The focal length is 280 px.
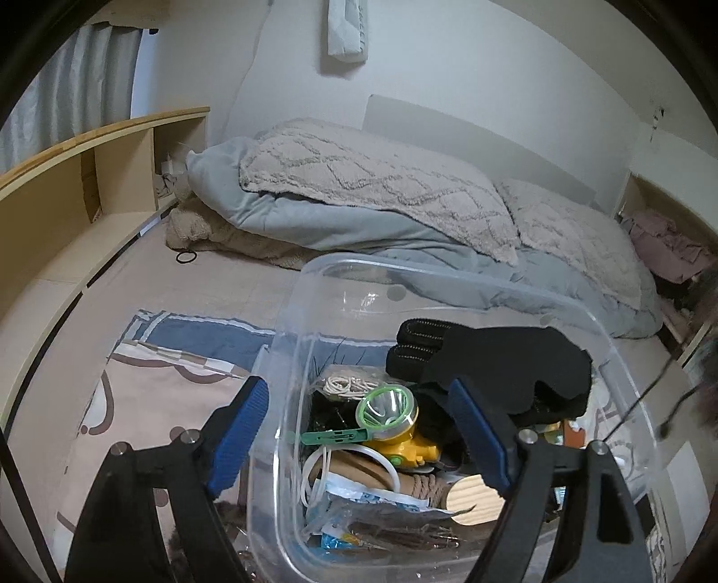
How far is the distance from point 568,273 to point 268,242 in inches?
31.78

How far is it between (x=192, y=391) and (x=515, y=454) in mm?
352

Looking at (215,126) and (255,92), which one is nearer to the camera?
(255,92)

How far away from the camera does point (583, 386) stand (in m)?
0.222

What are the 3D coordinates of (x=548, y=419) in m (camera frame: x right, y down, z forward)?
(0.196, 0.115, 0.215)

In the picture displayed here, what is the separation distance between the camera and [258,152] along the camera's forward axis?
514 mm

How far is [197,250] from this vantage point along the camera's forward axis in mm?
551

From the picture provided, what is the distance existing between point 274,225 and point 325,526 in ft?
1.598

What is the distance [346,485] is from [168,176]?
1032mm

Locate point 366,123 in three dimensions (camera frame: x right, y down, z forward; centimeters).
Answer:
(3.6, -62.4, 78.4)

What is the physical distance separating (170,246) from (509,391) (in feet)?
2.263

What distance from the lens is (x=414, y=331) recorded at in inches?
10.82

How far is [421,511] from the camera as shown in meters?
0.136

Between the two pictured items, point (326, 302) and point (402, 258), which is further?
point (402, 258)

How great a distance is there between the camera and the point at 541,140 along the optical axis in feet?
2.560

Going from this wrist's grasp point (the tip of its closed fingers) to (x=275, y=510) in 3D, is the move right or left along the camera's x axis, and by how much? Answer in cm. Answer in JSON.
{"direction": "left", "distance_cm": 3.7}

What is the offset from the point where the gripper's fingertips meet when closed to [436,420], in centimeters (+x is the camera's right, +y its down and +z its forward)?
(6.4, 5.4, 6.8)

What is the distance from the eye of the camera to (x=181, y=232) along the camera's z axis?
501 millimetres

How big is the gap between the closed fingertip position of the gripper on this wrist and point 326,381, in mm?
137

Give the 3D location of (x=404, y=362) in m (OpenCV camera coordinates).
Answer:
(0.042, 0.049, 0.239)

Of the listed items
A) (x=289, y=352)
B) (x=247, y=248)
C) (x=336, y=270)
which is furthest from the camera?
(x=247, y=248)

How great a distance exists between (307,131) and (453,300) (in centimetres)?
57.0

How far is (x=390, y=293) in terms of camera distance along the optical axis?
10.59 inches

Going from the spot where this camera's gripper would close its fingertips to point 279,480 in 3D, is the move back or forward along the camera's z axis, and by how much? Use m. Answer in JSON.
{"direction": "back", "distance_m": 0.020}

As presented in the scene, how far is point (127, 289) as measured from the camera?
1.326ft

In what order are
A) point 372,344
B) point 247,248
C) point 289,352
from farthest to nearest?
point 247,248
point 372,344
point 289,352
